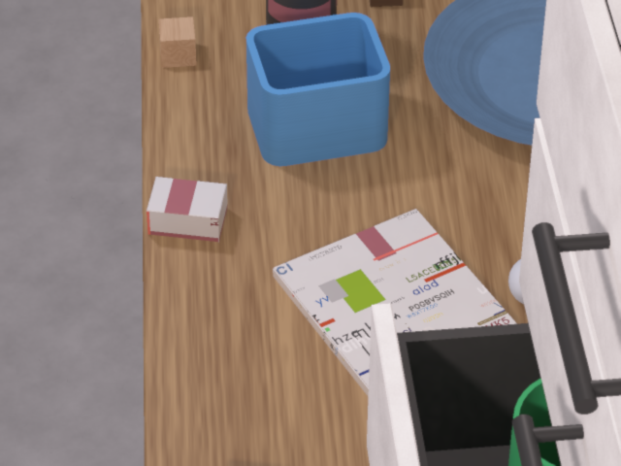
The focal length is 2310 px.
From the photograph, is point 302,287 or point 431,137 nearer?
point 302,287

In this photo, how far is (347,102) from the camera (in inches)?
80.05

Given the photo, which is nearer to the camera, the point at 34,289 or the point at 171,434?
the point at 171,434

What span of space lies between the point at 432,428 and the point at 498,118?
2.296ft

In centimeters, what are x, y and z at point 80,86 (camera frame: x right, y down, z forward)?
(-30.8, -19.5, 308.9)

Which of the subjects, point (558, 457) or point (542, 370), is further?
point (558, 457)

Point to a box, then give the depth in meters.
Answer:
(186, 209), 1.987 meters

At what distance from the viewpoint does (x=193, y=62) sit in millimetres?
2163

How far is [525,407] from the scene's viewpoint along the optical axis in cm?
135.3

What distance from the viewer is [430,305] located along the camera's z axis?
1936 millimetres

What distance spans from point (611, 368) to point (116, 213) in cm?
184.5

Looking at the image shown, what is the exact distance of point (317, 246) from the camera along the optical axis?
1999 mm

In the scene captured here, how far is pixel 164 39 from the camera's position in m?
2.143

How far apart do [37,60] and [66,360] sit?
548 millimetres

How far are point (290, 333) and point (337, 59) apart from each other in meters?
0.309

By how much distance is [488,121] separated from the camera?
6.851 feet

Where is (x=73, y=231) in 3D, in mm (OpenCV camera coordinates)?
(-297, -2, 2896)

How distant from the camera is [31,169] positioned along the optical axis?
2975mm
